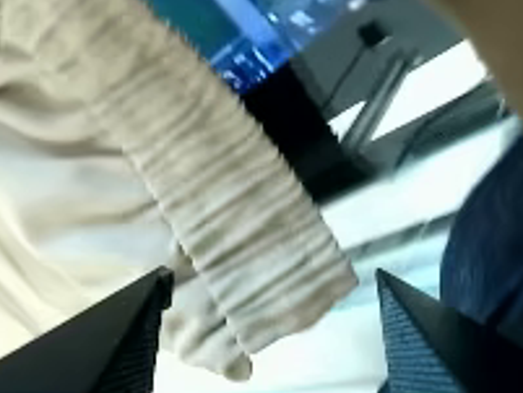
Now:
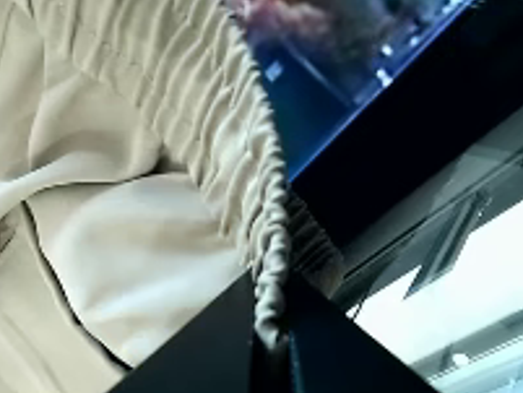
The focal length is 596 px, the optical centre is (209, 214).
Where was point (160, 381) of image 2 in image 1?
on the gripper
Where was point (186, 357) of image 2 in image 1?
on the gripper
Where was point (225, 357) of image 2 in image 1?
on the gripper
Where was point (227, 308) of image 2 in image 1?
on the gripper
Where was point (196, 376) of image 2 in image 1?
on the gripper
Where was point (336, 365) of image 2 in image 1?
on the gripper
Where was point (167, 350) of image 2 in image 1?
on the gripper
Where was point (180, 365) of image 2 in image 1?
on the gripper
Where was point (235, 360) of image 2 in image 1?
on the gripper
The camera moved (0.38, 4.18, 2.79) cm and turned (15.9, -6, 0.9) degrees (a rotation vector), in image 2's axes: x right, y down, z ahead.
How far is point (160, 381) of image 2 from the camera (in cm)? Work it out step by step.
Same point in image 1: it moves with the camera, so can't triangulate
Depth ≈ 10.3 cm
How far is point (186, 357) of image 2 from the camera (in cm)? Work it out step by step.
Same point in image 1: it moves with the camera, so can't triangulate
Depth ≈ 11.2 cm
